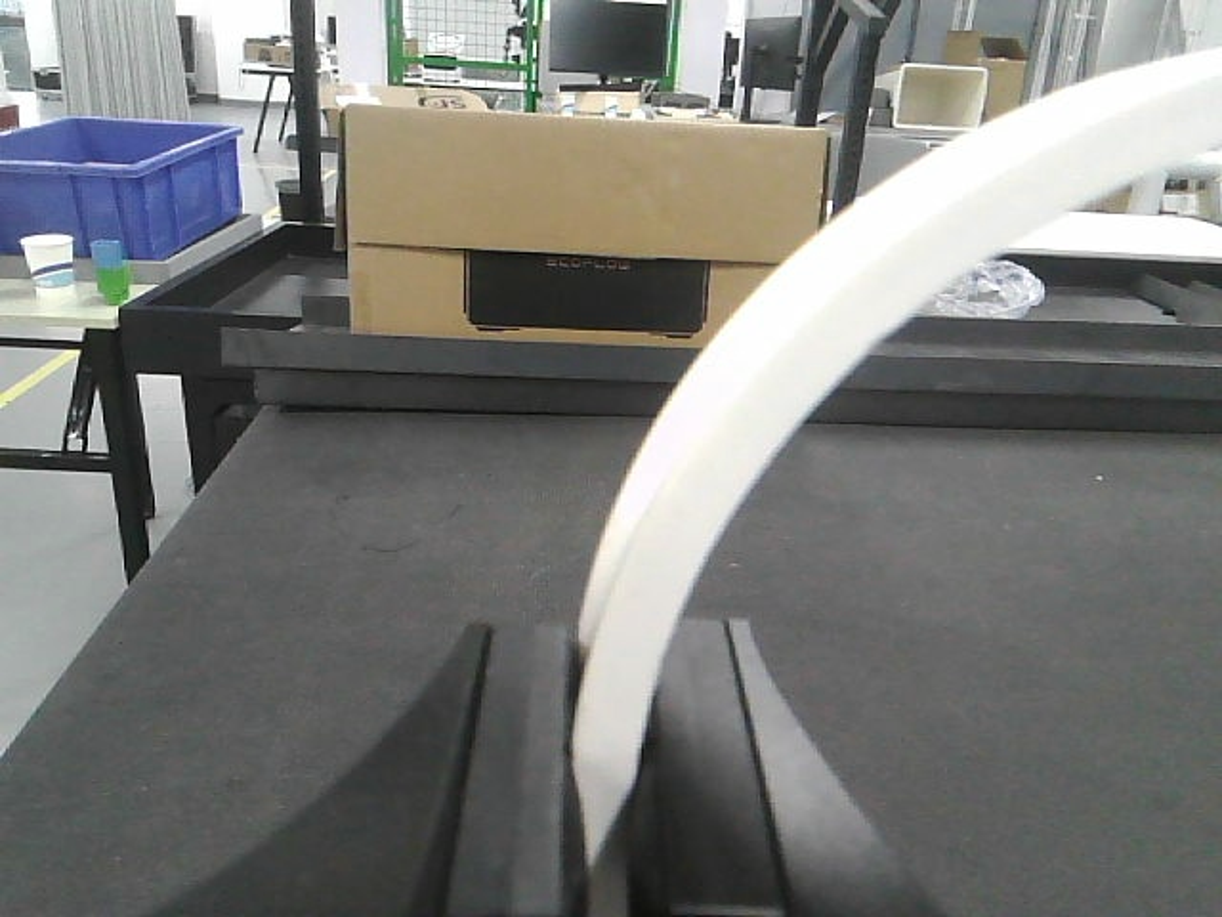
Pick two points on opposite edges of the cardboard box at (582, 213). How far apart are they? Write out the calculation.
Physical size ~ 21.8 cm
Edges: (576, 341), (587, 120)
Apparent size = sqrt((587 - 576)**2 + (341 - 120)**2) = 221 px
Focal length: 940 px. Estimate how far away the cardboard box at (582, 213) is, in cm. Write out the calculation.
Distance = focal length * physical size / apparent size = 940 * 21.8 / 221 = 92.7 cm
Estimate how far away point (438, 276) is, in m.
0.923
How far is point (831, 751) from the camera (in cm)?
52.8
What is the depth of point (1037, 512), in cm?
80.3
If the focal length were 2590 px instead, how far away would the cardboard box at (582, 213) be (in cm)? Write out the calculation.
Distance = focal length * physical size / apparent size = 2590 * 21.8 / 221 = 255.5 cm
